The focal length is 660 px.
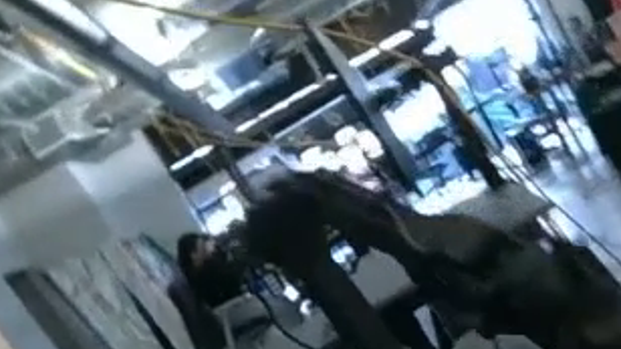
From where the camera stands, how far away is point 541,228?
1.218 meters

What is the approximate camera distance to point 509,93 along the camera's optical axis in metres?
5.127

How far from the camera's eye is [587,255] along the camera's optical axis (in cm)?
50.1

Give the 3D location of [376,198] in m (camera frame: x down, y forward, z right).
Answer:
(0.023, 0.621, 0.063)

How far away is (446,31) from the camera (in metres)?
5.277

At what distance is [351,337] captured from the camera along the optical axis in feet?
2.358

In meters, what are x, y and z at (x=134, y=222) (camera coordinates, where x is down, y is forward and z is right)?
(0.419, 5.765, -1.411)

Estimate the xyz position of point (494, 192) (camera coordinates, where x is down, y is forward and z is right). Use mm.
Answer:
(44, 1596, 462)

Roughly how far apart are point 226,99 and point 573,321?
5197 millimetres

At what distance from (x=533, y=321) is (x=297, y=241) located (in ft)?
0.949

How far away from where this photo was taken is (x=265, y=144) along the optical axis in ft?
17.954

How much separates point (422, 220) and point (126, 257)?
544.7 cm

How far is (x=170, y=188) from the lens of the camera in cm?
577.6

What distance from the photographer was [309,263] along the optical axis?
71.4cm

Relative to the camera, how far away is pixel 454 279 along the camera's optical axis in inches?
21.13
